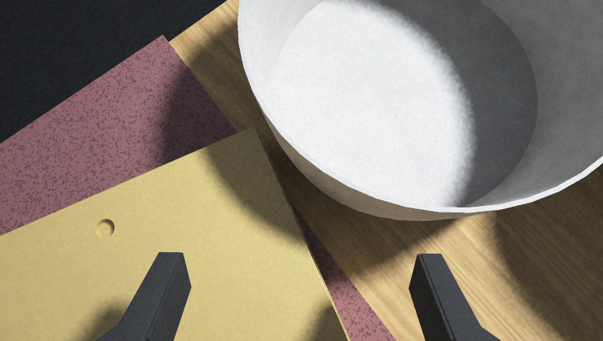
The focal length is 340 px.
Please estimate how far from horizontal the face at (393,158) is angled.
Approx. 0°
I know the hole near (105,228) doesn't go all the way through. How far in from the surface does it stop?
Approx. 4 millimetres
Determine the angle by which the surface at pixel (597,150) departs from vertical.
Approx. 0°
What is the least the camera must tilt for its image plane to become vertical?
Approx. 76°
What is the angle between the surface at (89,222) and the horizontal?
Approx. 0°
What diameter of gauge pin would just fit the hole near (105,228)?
Approx. 12 millimetres
